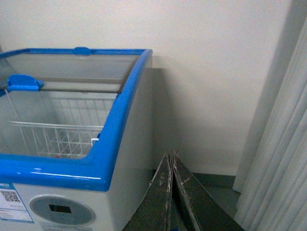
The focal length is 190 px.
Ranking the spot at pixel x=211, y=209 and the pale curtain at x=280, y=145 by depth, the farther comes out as the pale curtain at x=280, y=145.
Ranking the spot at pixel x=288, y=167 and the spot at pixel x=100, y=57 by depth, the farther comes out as the spot at pixel x=100, y=57.
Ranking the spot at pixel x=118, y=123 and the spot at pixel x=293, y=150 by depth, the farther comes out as the spot at pixel x=293, y=150.
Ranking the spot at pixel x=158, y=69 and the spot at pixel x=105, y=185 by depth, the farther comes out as the spot at pixel x=158, y=69.
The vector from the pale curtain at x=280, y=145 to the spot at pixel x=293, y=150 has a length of 4.7 centimeters.
